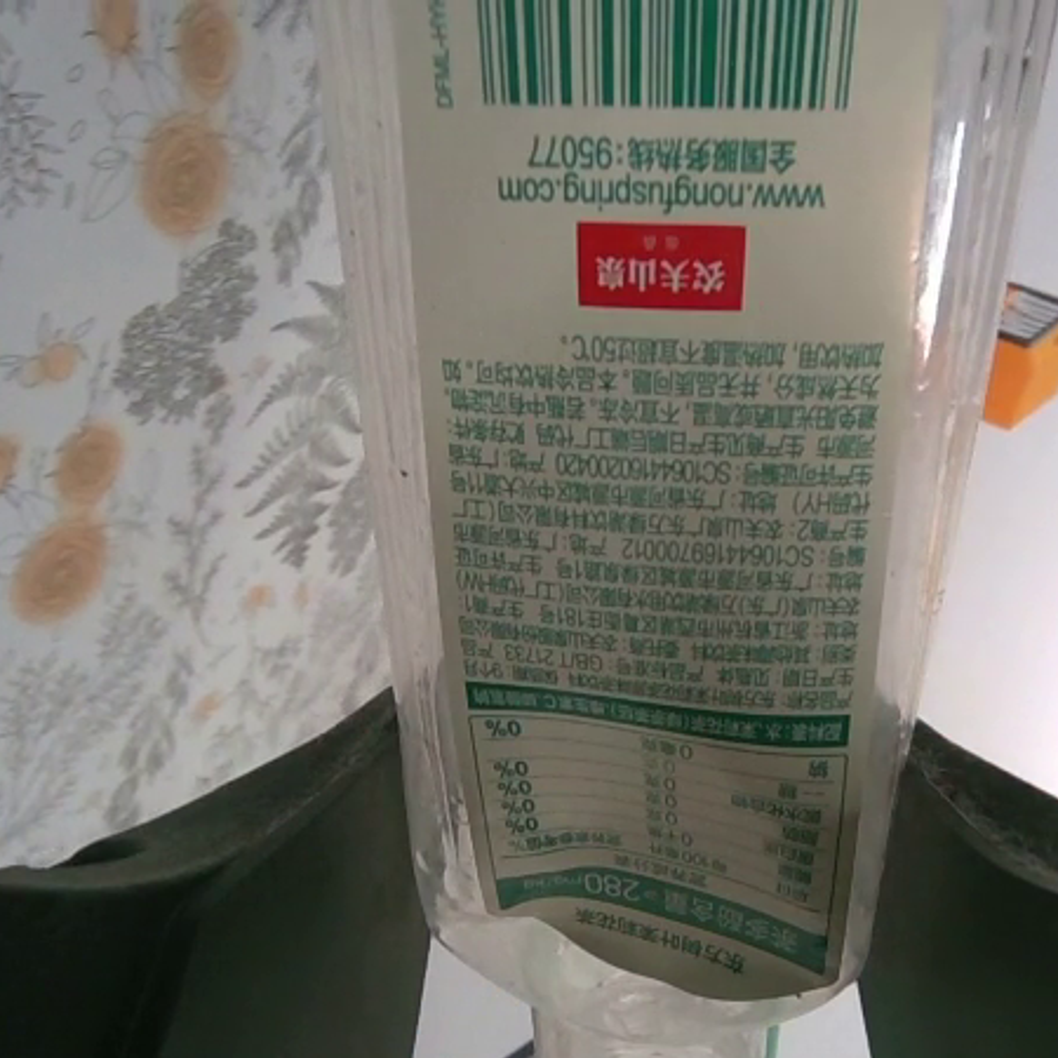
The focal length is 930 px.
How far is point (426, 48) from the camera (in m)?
0.064
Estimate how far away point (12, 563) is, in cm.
31.0
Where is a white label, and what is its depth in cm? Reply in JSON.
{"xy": [664, 193], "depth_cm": 6.7}
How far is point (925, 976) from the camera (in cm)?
8.7
